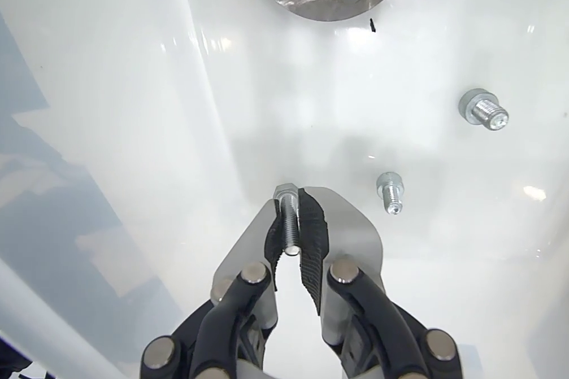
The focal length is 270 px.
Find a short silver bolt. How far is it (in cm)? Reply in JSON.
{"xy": [389, 191], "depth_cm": 12.6}
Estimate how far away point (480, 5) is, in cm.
8.6
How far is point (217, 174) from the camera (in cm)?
14.2
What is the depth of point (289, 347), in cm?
26.0
